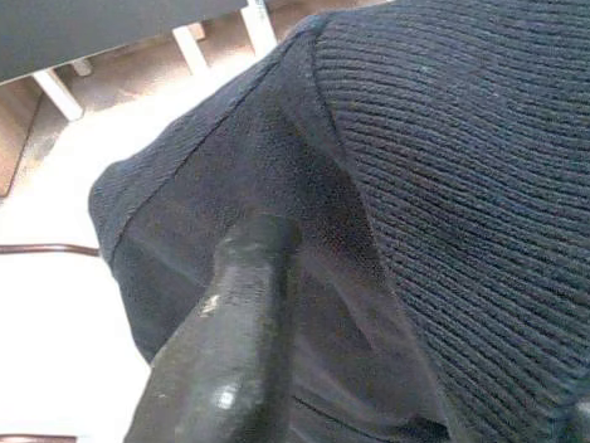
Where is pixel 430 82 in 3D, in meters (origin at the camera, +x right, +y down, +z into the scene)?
(0.018, -0.018, 0.065)

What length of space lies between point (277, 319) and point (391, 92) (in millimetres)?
34

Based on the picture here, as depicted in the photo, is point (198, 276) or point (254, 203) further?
point (198, 276)

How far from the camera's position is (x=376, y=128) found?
6.8 centimetres

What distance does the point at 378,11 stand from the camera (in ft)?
0.242

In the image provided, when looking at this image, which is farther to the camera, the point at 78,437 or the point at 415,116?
the point at 78,437

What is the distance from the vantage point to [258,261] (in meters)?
0.084

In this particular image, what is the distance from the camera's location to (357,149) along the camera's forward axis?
0.235 ft

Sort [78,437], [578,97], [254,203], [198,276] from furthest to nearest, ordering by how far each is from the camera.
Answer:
[78,437] → [198,276] → [254,203] → [578,97]

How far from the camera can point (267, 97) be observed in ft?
0.305

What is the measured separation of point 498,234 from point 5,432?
1.019 metres

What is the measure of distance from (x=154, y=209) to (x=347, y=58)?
0.074 metres

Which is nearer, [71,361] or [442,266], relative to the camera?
[442,266]

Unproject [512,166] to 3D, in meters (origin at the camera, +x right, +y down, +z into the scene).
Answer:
(0.026, -0.006, 0.058)

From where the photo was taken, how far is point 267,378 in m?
0.061

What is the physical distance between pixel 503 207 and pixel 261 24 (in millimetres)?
641

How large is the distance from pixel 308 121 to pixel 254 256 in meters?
0.024

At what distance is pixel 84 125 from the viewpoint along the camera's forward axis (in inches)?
53.02

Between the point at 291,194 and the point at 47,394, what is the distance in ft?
3.105

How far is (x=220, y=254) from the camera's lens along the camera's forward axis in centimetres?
9.4

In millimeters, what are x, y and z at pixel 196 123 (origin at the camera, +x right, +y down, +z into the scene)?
(-21, -21, 113)

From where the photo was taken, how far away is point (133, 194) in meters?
0.132

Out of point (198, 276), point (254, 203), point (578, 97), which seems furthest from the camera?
point (198, 276)
